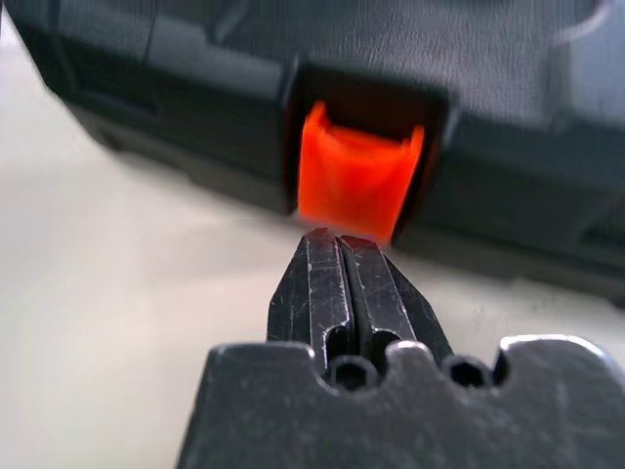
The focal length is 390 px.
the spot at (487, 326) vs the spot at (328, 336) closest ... the spot at (328, 336)
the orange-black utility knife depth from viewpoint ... no orange-black utility knife visible
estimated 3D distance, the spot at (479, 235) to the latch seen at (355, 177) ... 37mm
